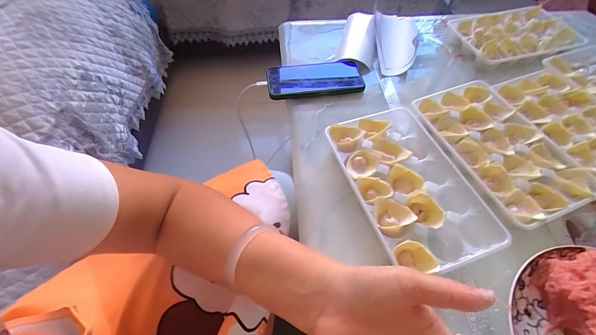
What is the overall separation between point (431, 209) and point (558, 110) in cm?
28.8

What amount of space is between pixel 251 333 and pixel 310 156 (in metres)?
0.23

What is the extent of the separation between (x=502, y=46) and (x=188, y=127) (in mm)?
1207

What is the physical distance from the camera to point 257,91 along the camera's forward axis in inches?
19.45

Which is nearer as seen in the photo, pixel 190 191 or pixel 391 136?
pixel 190 191

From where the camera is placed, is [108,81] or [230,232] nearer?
[230,232]

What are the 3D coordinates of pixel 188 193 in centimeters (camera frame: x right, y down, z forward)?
(-11.9, 2.8, 30.8)

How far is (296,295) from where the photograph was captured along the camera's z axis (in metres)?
0.23

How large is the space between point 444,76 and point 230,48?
0.94m

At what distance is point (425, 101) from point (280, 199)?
0.27 m

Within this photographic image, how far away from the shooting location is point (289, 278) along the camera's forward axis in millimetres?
230

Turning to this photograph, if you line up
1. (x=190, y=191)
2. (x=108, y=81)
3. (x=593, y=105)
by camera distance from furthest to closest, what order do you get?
(x=108, y=81)
(x=593, y=105)
(x=190, y=191)

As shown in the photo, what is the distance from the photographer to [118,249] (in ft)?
0.94

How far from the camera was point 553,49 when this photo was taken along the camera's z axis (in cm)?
52.5

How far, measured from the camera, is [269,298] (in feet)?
0.78

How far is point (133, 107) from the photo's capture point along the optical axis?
805 millimetres

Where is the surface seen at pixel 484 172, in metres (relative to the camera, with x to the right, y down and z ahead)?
(0.241, 0.006, 0.367)

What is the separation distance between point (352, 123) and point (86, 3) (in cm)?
78.2

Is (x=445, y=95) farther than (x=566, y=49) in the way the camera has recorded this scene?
No

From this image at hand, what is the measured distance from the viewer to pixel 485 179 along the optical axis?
366 mm

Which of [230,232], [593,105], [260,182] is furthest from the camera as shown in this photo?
[593,105]

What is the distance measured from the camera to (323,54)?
0.59m

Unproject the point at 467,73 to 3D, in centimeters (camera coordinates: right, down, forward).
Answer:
(33.0, -18.2, 55.3)
